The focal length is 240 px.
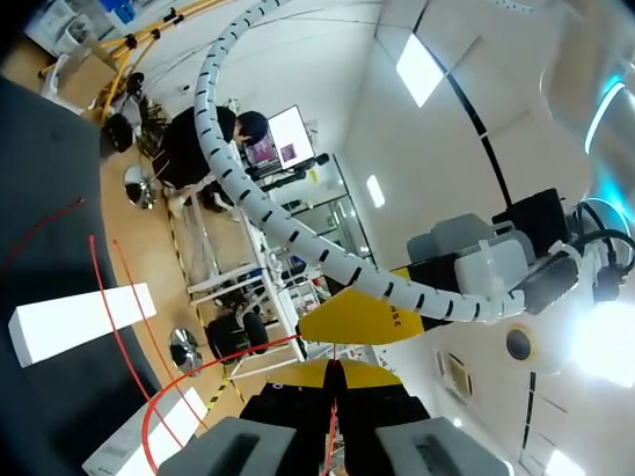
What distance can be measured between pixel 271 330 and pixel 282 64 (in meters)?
3.768

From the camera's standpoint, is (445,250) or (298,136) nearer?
(445,250)

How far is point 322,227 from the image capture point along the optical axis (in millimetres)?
5482

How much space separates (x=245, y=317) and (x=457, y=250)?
1.778m

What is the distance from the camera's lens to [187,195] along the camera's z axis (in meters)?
1.925

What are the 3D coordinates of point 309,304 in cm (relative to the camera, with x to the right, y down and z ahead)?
(-7.1, 58.2, 211.1)

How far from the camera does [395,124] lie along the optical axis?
2.821 metres

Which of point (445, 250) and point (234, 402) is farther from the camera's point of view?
point (234, 402)

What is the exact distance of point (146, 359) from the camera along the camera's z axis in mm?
378

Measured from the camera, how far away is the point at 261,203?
0.072 metres

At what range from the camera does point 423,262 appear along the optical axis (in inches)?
3.49

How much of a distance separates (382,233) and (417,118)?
318.2 cm

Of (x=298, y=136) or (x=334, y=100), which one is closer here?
(x=298, y=136)

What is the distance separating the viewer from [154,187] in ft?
5.935

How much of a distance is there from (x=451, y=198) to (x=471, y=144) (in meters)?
0.735

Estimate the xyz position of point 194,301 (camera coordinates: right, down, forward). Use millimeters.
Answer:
(-1047, 516, 1823)

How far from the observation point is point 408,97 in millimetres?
2252

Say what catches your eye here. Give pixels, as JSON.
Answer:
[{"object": "white blocks", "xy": [80, 319]}]
